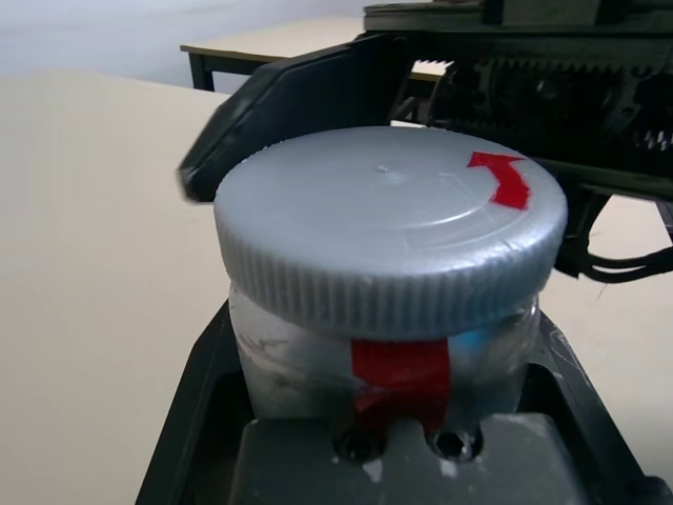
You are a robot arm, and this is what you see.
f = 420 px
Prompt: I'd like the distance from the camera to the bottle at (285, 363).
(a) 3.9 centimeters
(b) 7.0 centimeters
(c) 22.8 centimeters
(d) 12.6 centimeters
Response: (b)

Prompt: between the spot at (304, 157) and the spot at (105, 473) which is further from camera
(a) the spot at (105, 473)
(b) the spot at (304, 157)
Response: (a)

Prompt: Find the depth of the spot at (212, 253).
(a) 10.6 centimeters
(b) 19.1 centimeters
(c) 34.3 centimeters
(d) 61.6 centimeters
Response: (c)

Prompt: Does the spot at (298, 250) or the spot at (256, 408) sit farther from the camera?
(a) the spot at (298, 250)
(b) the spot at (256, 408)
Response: (b)

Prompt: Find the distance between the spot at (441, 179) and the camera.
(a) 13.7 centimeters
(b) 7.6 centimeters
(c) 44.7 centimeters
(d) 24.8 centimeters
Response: (b)

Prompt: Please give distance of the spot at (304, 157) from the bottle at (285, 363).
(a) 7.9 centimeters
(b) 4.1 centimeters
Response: (b)

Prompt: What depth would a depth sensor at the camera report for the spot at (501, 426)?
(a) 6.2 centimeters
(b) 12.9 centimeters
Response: (a)

